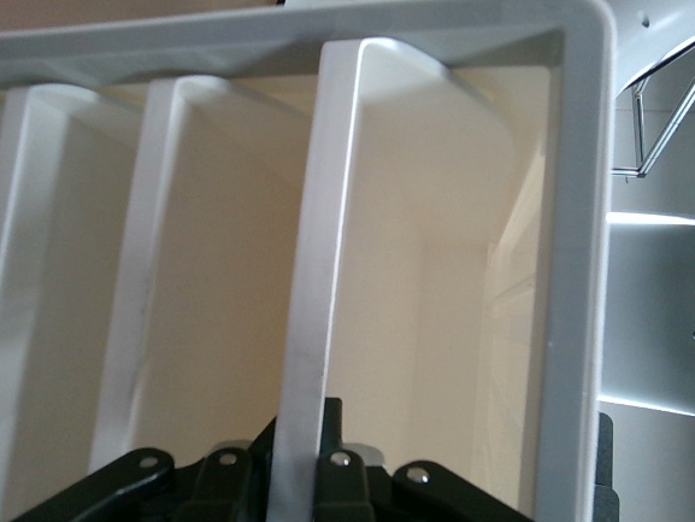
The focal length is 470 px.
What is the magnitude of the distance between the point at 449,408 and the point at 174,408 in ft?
0.953

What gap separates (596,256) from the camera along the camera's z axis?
0.116 meters

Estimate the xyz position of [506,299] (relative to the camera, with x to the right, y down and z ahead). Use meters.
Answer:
(0.092, 0.022, 0.272)

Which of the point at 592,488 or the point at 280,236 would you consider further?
the point at 280,236

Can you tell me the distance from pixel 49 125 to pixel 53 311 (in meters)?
0.075

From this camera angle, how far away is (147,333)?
6.16 inches

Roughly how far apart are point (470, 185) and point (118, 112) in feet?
0.557

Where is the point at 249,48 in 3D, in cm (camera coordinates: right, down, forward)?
(-3.2, -7.0, 15.3)

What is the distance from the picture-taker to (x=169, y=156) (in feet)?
0.520

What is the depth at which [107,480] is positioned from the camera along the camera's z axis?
0.105 meters

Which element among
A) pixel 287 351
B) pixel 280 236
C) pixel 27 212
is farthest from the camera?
pixel 280 236

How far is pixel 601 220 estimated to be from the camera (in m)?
0.117

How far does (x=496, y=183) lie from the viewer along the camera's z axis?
9.29 inches

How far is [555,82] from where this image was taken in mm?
130

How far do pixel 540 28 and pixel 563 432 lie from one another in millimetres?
106

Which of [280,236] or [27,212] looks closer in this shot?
[27,212]

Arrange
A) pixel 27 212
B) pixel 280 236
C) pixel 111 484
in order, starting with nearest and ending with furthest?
pixel 111 484 < pixel 27 212 < pixel 280 236

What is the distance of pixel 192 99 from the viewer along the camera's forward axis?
165 mm

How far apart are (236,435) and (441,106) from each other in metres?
0.160

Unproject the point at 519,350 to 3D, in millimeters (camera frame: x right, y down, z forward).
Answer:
(73, 38, 198)

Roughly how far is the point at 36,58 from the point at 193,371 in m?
0.133

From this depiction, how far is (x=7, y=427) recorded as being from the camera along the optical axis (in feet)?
0.580

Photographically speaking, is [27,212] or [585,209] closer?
[585,209]
